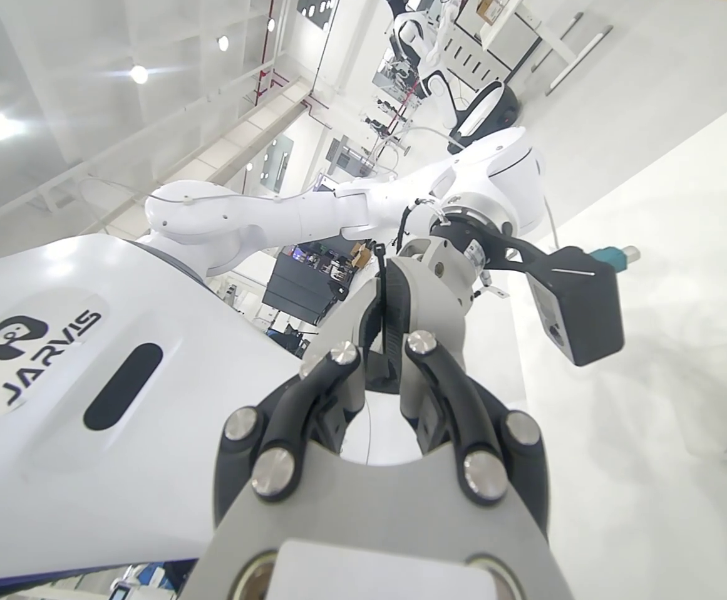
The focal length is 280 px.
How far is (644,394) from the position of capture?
0.307 metres

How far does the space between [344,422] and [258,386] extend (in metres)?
0.273

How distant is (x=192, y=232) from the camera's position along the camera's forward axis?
1.255 ft

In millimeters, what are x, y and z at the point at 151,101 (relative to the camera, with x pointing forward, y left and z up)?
(3944, 3003, 2854)

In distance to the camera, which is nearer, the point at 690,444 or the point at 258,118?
the point at 690,444

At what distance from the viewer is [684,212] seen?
0.333 meters

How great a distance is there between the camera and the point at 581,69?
174.6 centimetres

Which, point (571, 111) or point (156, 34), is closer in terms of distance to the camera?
point (571, 111)

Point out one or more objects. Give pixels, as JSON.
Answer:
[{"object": "zip tie", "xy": [381, 281]}]

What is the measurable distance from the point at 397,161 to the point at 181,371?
584.2cm

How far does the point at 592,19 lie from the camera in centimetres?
185.7

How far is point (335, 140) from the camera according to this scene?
19.703 ft

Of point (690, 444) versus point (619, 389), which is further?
point (619, 389)

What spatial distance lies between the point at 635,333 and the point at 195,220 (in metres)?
0.594

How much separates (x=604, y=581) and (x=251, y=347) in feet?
1.425

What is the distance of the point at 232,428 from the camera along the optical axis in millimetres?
73

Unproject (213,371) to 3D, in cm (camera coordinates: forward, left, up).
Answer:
(30.7, 15.3, -7.1)

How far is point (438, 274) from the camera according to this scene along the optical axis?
8.46 inches
